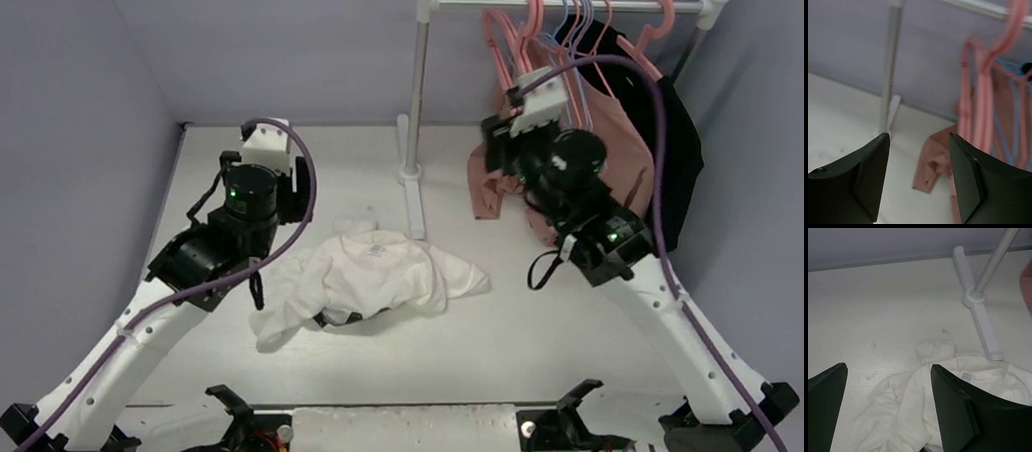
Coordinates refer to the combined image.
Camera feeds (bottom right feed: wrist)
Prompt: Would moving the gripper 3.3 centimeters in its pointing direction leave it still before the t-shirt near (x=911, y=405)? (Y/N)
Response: Y

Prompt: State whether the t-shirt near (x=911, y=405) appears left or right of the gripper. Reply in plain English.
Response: Horizontally, the t-shirt near (x=911, y=405) is offset from the gripper to the right.

